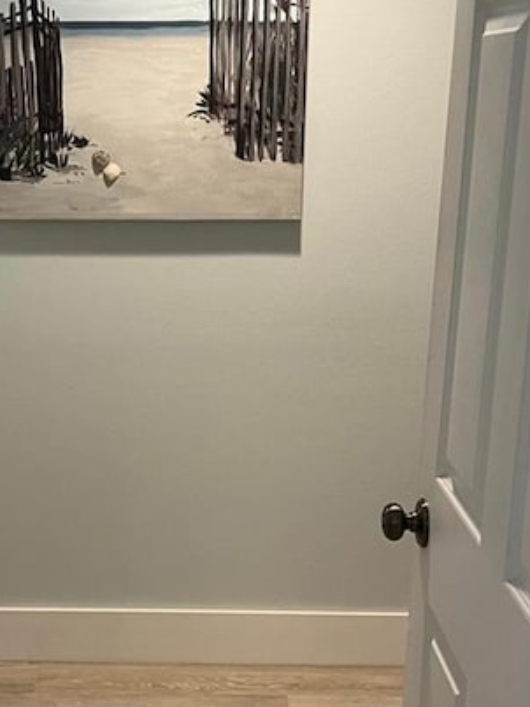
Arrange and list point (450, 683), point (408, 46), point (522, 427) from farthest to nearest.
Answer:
point (408, 46) > point (450, 683) > point (522, 427)

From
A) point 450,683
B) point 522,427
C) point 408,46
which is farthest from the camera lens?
point 408,46

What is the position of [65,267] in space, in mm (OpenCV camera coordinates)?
(-502, -216, 2664)

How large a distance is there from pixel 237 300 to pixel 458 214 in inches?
51.5

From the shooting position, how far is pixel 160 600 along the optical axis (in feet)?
9.50

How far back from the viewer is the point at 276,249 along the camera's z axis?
269 cm

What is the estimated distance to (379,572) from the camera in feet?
9.57

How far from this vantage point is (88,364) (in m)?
2.73

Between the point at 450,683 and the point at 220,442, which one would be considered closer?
the point at 450,683

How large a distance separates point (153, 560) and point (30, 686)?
0.47m

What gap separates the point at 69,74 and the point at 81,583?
1.34 m

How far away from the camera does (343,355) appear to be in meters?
2.77

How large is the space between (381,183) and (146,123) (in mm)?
592

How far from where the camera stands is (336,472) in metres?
2.84

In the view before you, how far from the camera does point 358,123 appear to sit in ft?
8.61

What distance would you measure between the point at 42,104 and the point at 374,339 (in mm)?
1009

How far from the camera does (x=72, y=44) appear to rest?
8.21 feet

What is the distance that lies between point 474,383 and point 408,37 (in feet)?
4.82

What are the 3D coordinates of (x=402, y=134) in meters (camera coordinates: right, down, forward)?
(0.33, -0.53, 2.64)

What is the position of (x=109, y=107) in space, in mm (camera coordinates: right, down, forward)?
(-372, -585, 2545)

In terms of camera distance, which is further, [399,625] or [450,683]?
[399,625]

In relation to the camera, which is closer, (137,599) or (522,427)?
(522,427)

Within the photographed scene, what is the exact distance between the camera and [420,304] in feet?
9.00
